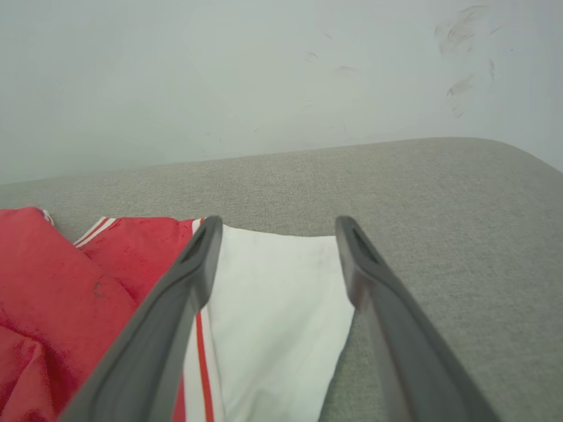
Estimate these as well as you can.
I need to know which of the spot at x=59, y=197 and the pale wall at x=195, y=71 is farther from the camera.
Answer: The pale wall at x=195, y=71.
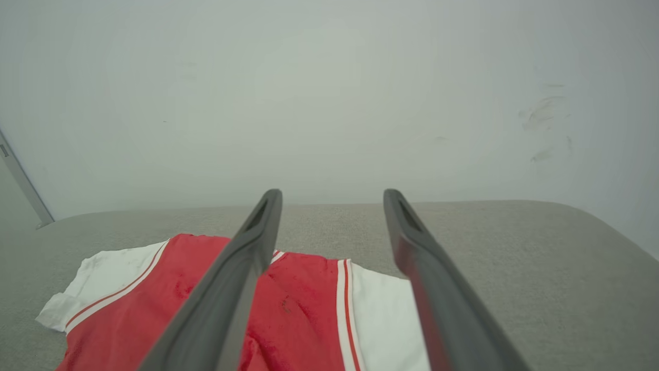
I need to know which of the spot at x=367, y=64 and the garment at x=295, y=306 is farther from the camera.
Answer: The spot at x=367, y=64.
